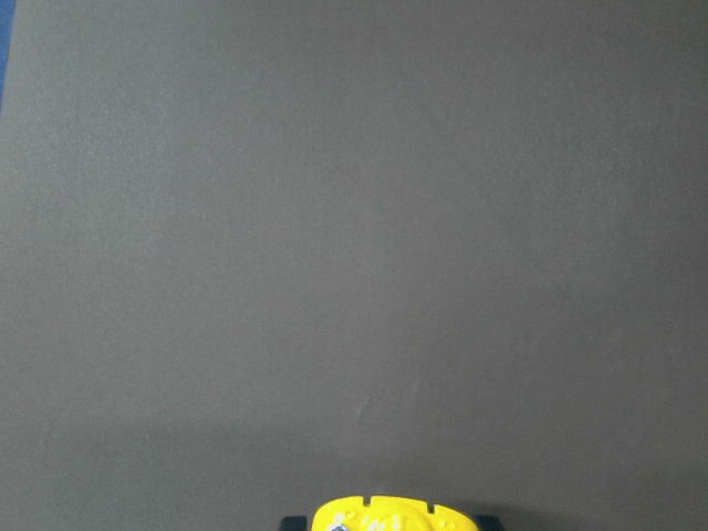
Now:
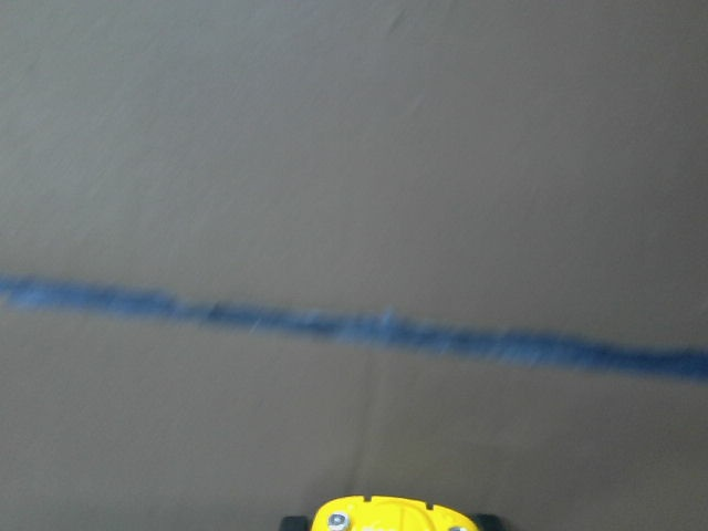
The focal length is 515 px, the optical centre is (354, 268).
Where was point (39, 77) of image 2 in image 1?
[20, 445]
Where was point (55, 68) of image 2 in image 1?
[35, 436]
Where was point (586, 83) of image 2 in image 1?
[525, 468]
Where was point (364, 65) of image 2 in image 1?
[320, 444]
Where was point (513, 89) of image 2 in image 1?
[458, 472]
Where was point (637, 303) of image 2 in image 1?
out of view
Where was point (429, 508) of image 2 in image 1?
moved
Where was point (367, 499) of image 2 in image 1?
moved
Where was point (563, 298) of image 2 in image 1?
out of view
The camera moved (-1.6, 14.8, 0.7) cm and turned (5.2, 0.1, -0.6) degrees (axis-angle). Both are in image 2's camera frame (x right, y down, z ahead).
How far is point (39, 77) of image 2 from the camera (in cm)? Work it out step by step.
Match in image 1: (20, 445)
Lens distortion: small
Without the rotation = (20, 445) rotated by (-5.2, -0.1, 0.6) degrees = (4, 496)
Parallax in y = 496 − 77 = 419 px
Pixels from centre = 496 − 268 = 228 px
Depth = (focal length × move down − pixels from centre × move ahead) / parallax = (515 × 14.8 − 228 × 0.7) / 419 = (7622 − 159.6) / 419 = 7462.4 / 419 = 17.8 cm
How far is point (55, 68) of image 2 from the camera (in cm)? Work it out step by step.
Match in image 1: (35, 436)
Lens distortion: small
Without the rotation = (35, 436) rotated by (-5.2, -0.1, 0.6) degrees = (21, 486)
Parallax in y = 486 − 68 = 418 px
Pixels from centre = 486 − 268 = 218 px
Depth = (focal length × move down − pixels from centre × move ahead) / parallax = (515 × 14.8 − 218 × 0.7) / 418 = (7622 − 152.6) / 418 = 7469.4 / 418 = 17.9 cm
